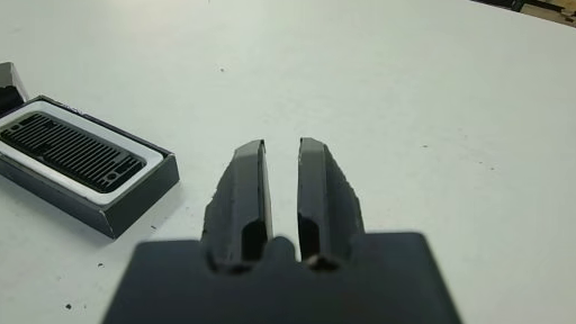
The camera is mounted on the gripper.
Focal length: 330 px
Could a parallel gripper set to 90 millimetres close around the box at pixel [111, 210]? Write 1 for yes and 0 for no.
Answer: 1
